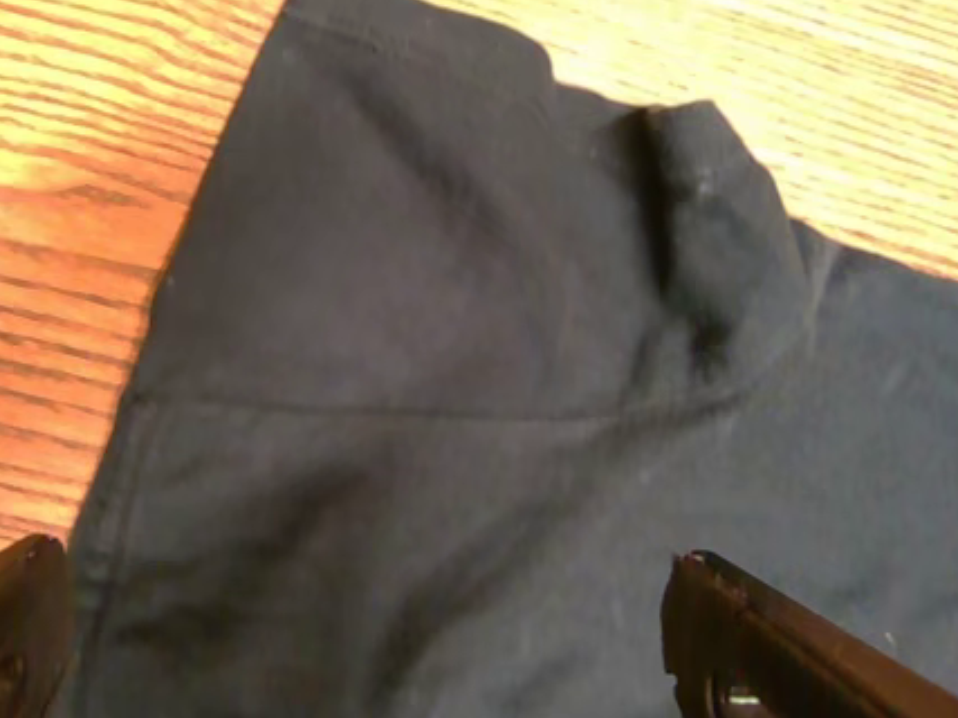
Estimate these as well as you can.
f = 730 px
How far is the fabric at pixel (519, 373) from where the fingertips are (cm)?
10.1 centimeters.

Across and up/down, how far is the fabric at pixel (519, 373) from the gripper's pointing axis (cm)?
Right by 3.8 centimeters; down by 2.2 centimeters.

